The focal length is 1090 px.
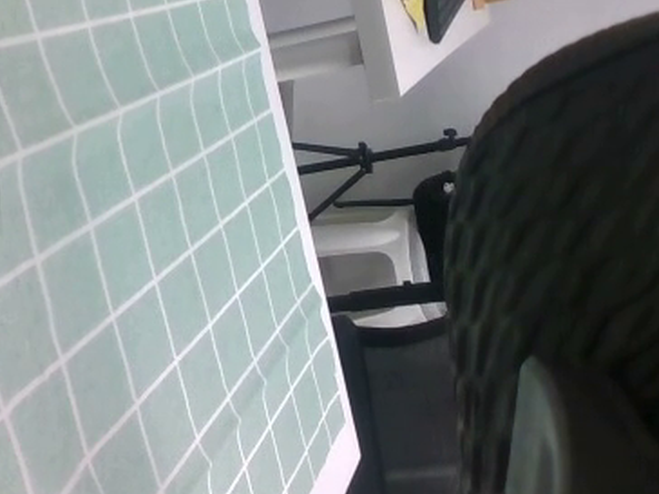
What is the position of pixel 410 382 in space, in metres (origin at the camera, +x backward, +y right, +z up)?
(-1.976, 0.143, -0.243)

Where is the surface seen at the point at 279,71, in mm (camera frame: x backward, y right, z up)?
(-1131, -52, 183)

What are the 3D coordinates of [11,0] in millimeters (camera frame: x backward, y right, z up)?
(-380, -113, 87)

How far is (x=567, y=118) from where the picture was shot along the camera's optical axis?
0.135 meters

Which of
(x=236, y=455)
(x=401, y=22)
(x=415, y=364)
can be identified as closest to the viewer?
(x=236, y=455)

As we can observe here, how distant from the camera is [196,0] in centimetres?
54.7

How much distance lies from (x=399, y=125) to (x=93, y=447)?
6.587 feet

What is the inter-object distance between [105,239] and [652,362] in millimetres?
328

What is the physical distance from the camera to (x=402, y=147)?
229.9 centimetres

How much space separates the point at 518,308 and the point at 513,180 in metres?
0.016

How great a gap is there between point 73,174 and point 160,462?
12.6 cm

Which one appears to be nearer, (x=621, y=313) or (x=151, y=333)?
(x=621, y=313)

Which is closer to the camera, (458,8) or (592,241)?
(592,241)

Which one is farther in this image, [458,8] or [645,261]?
[458,8]

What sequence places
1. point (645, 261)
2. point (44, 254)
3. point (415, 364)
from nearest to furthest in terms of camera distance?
point (645, 261) < point (44, 254) < point (415, 364)

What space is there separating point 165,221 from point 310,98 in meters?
1.933

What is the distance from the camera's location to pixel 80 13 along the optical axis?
0.428 meters

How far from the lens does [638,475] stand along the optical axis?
0.088m

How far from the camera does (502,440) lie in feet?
0.446

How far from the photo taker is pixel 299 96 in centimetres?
238.3

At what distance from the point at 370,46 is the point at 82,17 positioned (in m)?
0.661

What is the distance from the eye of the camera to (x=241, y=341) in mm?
549

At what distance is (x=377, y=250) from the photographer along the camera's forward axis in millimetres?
2152
